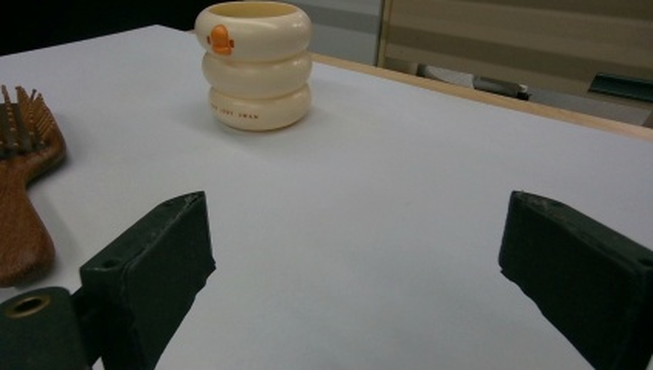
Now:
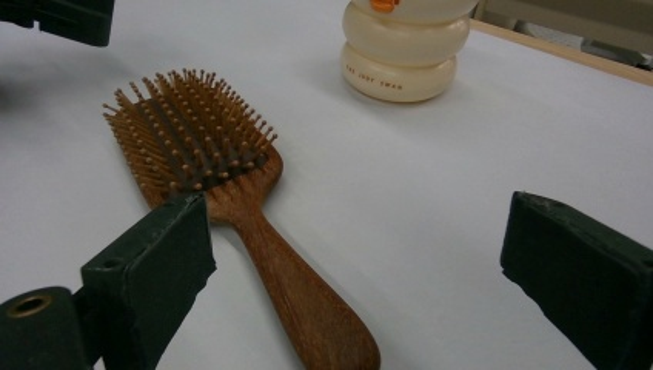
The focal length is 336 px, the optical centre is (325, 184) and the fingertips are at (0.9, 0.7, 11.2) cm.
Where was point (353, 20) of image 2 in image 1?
[210, 66]
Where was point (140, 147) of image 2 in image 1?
out of view
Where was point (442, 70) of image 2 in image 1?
[297, 99]
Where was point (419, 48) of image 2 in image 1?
[266, 82]
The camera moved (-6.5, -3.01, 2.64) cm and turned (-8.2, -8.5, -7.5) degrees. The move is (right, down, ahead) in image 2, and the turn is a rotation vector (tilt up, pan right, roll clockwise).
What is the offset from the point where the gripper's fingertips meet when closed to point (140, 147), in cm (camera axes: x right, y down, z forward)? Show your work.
Match in image 1: out of view, so can't triangulate
Depth by eye ≈ 20.3 cm
Right of the camera = (x − centre x) × depth ÷ focal length = (140 − 325) × 20.3 ÷ 336 = -11.2 cm
Down from the camera = (y − centre y) × depth ÷ focal length = (147 − 184) × 20.3 ÷ 336 = -2.2 cm
Offset = (right, down, depth) − fingertips = (-11.2, -2.2, 20.3) − (0.9, 0.7, 11.2) = (-12.1, -2.9, 9.1) cm
Would the fingertips close on that exact spot? no
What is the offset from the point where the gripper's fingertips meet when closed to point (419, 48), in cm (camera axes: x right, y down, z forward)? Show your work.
Match in image 1: (266, 82)
Lens distortion: small
Corrected for the turn = (266, 82) rotated by (8.2, 8.5, 7.5) degrees = (332, 24)
Disparity in x = 332 − 419 = -87 px
Pixels from centre = 332 − 325 = 7 px
Depth = (focal length × move right − pixels from centre × move ahead) ÷ disparity = (336 × (-6.5) − 7 × 2.64) ÷ (-87) = (-2184 − 18.48) ÷ (-87) = -2202.48 ÷ (-87) = 25.3 cm
Right of the camera = (x − centre x) × depth ÷ focal length = (419 − 325) × 25.3 ÷ 336 = 7.1 cm
Down from the camera = (y − centre y) × depth ÷ focal length = (48 − 184) × 25.3 ÷ 336 = -10.2 cm
Offset = (right, down, depth) − fingertips = (7.1, -10.2, 25.3) − (0.9, 0.7, 11.2) = (6.2, -10.9, 14.1) cm
Would the fingertips close on that exact spot? no
